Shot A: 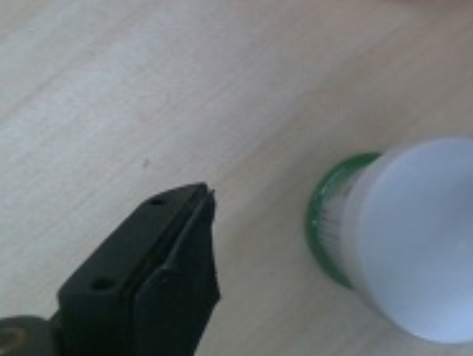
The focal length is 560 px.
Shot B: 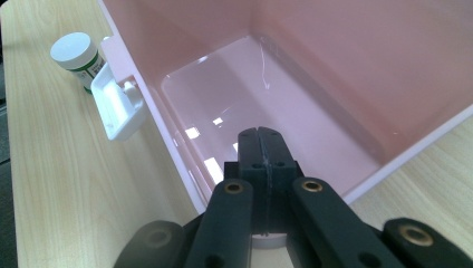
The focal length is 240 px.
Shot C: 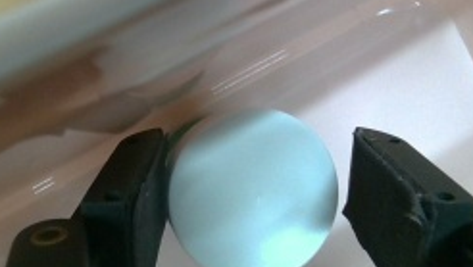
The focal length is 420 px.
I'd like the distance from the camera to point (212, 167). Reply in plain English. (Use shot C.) That's 79 mm.
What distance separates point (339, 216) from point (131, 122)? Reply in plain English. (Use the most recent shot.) Best guess: 84 mm.
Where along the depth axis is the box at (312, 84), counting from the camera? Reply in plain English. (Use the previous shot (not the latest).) That's 247 mm.
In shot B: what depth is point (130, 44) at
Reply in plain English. Looks like 218 mm.
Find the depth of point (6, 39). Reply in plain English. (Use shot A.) About 148 mm from the camera.
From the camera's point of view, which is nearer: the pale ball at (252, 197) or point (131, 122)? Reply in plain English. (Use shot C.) That's the pale ball at (252, 197).
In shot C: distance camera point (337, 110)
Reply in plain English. The camera is 159 mm from point (337, 110).
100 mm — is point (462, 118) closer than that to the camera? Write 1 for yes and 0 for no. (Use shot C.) 0
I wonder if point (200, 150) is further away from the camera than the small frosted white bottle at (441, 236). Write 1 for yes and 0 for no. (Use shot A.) 1
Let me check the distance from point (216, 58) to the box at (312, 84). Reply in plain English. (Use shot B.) They're about 114 mm apart.
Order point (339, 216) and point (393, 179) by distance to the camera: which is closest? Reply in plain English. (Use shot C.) point (393, 179)
